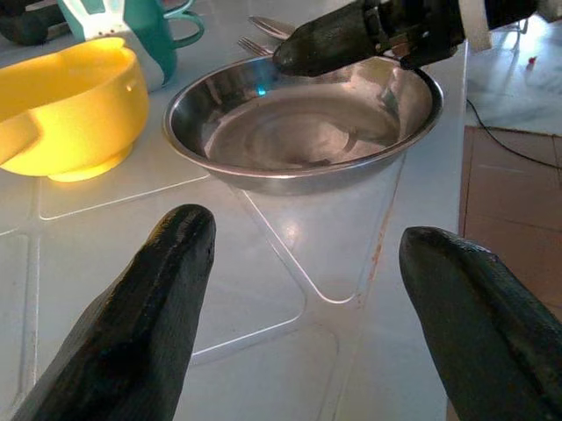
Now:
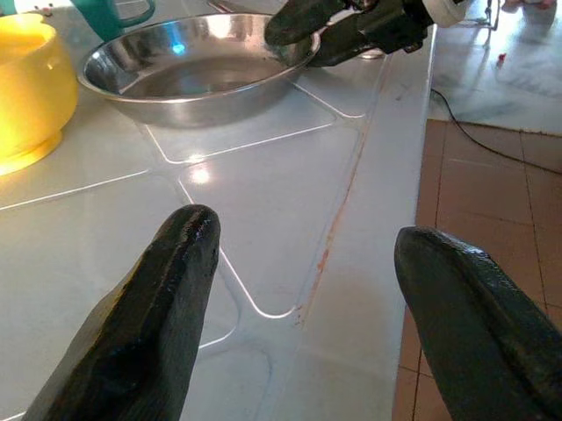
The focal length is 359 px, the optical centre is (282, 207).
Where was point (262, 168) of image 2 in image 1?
hidden
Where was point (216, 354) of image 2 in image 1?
[289, 333]
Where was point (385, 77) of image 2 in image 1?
hidden
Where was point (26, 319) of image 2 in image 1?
hidden
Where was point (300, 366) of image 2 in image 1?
[364, 343]
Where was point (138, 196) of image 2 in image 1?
[203, 199]
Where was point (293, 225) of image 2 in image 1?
[347, 224]
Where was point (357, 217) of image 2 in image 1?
[405, 217]
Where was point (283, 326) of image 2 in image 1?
[346, 310]
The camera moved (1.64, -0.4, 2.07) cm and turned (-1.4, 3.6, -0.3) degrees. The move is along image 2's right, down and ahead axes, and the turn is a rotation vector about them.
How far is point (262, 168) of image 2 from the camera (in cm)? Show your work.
Match in image 1: hidden, so can't triangulate
Estimated depth ≈ 20.0 cm
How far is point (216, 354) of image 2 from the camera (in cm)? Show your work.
Match in image 1: (289, 333)
Lens distortion: small
Without the rotation = (289, 333) rotated by (1.4, -3.6, 0.3) degrees = (266, 323)
Disparity in x = 266 − 216 = 50 px
Pixels from centre = 266 − 282 = -16 px
Depth = (focal length × move right − pixels from centre × move ahead) ÷ disparity = (359 × 1.64 − (-16) × 2.07) ÷ 50 = (588.76 − (-33.12)) ÷ 50 = 621.88 ÷ 50 = 12.4 cm
